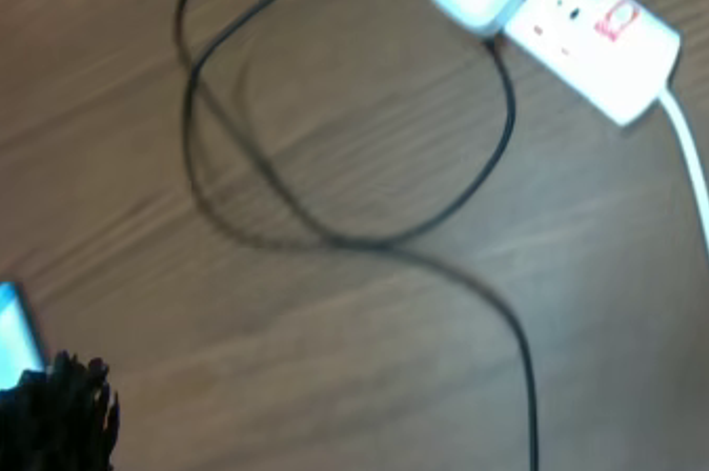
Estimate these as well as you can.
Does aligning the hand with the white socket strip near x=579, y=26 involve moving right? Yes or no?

yes

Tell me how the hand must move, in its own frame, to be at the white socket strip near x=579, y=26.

right: 7.7 cm, then down: 3.6 cm, then forward: 35.5 cm

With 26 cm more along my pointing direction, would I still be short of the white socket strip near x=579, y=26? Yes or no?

yes

